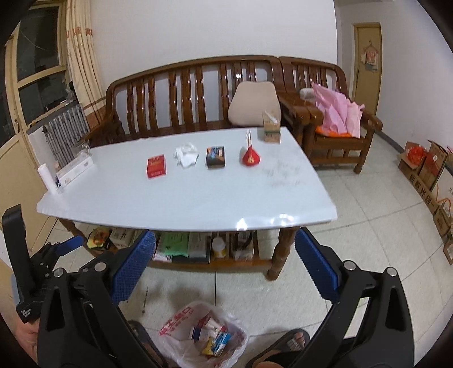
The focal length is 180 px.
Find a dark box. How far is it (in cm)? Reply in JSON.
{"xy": [216, 157], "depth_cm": 48.5}
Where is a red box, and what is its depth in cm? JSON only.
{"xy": [156, 166], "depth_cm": 48.7}
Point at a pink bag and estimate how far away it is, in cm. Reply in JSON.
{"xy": [340, 110], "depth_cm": 95.7}
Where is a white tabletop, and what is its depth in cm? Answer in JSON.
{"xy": [198, 198], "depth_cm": 40.0}
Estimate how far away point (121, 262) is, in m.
0.069
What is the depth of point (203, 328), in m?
0.491
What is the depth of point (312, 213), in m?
0.333
